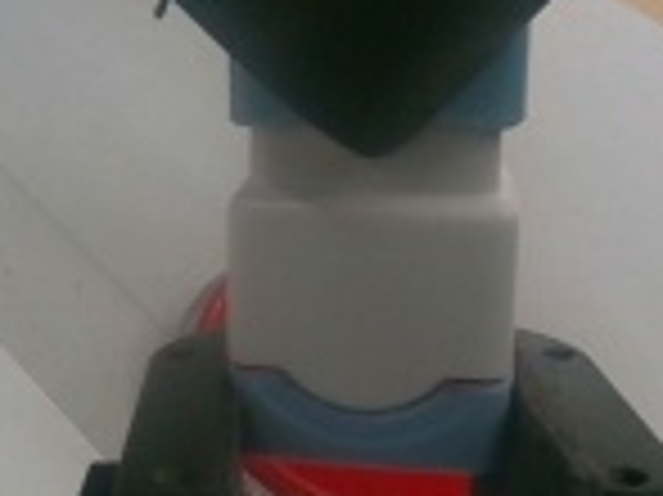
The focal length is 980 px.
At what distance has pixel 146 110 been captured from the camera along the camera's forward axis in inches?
10.43

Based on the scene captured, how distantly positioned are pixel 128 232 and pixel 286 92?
0.501 ft

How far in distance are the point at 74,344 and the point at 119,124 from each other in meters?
0.082

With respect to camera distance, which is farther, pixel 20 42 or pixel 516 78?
pixel 20 42

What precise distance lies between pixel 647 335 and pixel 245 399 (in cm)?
18.4

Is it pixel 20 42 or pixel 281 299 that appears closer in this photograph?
pixel 281 299

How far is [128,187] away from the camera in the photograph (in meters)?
0.237

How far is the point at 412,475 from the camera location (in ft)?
0.574

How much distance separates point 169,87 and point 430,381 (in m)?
0.202

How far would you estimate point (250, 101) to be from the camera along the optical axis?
0.086 m

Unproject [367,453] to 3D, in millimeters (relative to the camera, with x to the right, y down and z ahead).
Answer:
(3, 19, 92)

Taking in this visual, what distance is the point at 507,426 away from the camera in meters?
0.093

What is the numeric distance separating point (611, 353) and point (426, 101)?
7.05 inches

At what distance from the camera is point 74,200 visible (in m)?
0.228

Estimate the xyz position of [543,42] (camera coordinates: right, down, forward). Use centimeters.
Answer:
(7.7, -7.4, 37.3)

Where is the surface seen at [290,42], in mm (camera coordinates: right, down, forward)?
(-3, -15, 76)

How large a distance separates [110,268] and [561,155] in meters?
0.158

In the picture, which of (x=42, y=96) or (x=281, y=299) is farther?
(x=42, y=96)

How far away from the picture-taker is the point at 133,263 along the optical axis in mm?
217

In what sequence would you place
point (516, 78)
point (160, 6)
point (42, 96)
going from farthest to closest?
point (160, 6) → point (42, 96) → point (516, 78)

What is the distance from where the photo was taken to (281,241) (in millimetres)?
88

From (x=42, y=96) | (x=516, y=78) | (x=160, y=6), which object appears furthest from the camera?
(x=160, y=6)

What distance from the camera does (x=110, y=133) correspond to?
0.830 feet
